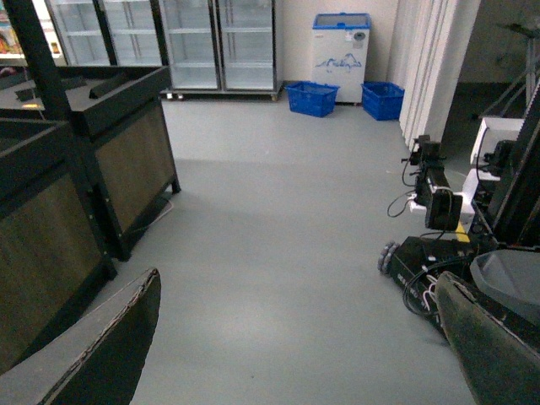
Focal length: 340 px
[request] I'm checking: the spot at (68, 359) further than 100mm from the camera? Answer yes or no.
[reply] No.
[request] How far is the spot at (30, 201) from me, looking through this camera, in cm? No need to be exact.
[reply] 96cm.
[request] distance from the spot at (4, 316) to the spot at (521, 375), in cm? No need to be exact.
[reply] 114cm.
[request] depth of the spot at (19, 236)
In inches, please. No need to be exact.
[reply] 36in.
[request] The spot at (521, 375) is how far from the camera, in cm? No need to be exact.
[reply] 7cm.
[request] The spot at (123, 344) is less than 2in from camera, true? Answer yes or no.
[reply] No.
